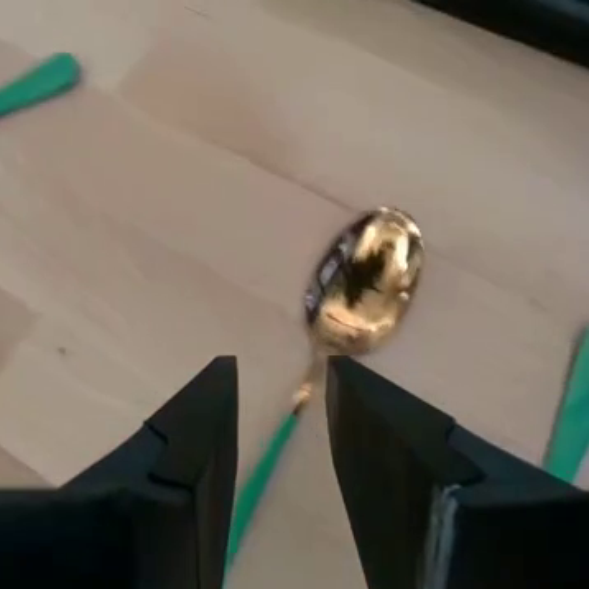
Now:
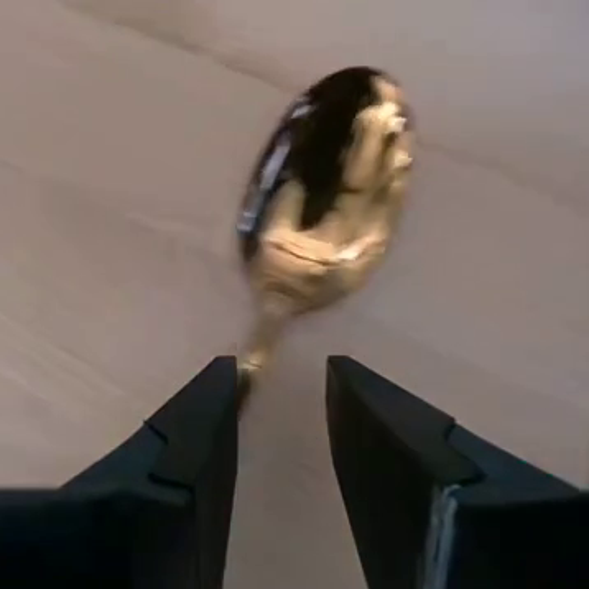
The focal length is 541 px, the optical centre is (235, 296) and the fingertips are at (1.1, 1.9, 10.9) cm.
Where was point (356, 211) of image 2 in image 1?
[377, 303]
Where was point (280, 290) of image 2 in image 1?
[329, 343]
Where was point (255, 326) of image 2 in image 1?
[311, 366]
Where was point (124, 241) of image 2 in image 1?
[230, 299]
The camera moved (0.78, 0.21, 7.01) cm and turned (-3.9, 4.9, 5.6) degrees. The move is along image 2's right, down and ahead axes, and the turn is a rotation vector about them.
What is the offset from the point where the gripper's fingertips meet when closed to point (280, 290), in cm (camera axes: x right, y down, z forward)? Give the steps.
In image 1: (329, 343)
Lens distortion: small
With the camera's turn undone = (329, 343) rotated by (3.9, -4.9, -5.6) degrees = (284, 299)
Shift in y = 299 - 290 = 9 px, too small to triangulate
Depth ≈ 12.0 cm
Right of the camera = (x - centre x) * depth / focal length = (280 - 235) * 12.0 / 541 = 1.0 cm
Down from the camera = (y - centre y) * depth / focal length = (290 - 296) * 12.0 / 541 = -0.1 cm
From the fingertips = (right, down, depth) - fingertips = (1.0, -0.1, 12.0) - (1.1, 1.9, 10.9) = (-0.1, -2.0, 1.1) cm
Would the fingertips close on that exact spot? no
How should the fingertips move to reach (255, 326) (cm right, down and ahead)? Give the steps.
In image 1: (311, 366)
Lens distortion: small, but the shift is too small to rely on once the turn is undone
Depth ≈ 12.9 cm
Right of the camera = (x - centre x) * depth / focal length = (255 - 235) * 12.9 / 541 = 0.5 cm
Down from the camera = (y - centre y) * depth / focal length = (326 - 296) * 12.9 / 541 = 0.7 cm
From the fingertips = (right, down, depth) - fingertips = (0.5, 0.7, 12.9) - (1.1, 1.9, 10.9) = (-0.6, -1.2, 2.0) cm
Would the fingertips close on that exact spot? no
